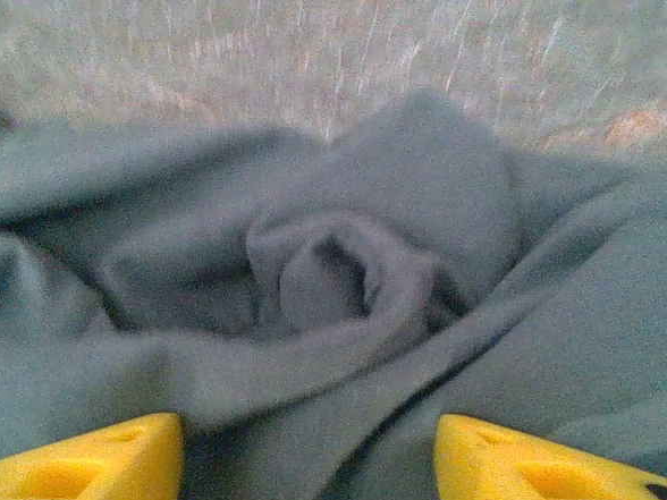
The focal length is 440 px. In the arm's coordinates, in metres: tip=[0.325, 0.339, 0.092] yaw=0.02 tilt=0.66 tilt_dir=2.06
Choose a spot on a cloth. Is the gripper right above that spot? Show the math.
Cloth: pixel (279, 288)
Spot straight below the gripper: (310, 435)
Error right in the image: about -0.021 m
Error up in the image: about 0.033 m
Image right, in the arm's axes = (cos(yaw), sin(yaw)) = (cos(0.02), sin(0.02)) = (1.000, 0.020)
Image up, in the arm's axes = (-sin(yaw), cos(yaw)) = (-0.020, 1.000)
Move = error right * image right + error up * image up = -0.021 * (1.000, 0.020) + 0.033 * (-0.020, 1.000) = (-0.022, 0.033) m
Target = tip + move = (0.325, 0.339) + (-0.022, 0.033) = (0.303, 0.372) m
Distance to move = sqrt((-0.022)^2 + 0.033^2) = 0.040 m
Lined up (within 0.02 m)? 0.040 >= 0.02, so no
